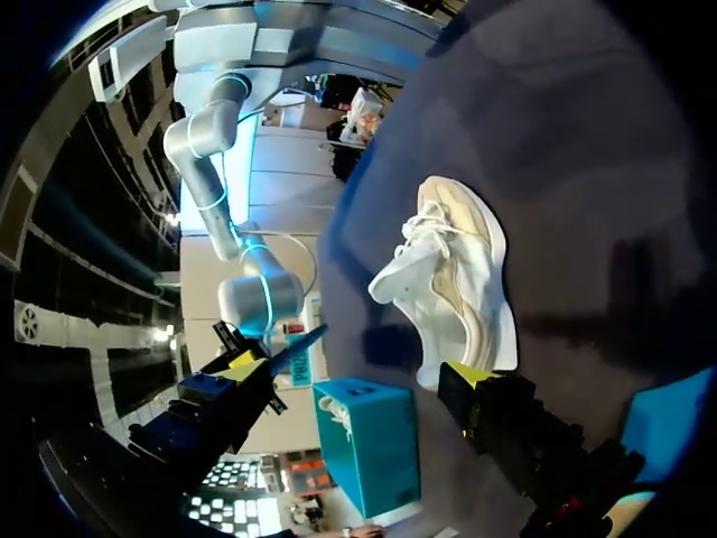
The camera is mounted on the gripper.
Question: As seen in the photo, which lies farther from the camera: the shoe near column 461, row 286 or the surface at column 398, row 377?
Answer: the surface at column 398, row 377

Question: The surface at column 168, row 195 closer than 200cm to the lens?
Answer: no

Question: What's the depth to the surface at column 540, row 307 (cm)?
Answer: about 20.6cm

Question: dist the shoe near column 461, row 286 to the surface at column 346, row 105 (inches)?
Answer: about 105.9in

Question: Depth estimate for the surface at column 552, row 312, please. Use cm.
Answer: about 19.0cm

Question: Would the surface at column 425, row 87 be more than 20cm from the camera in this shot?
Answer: yes

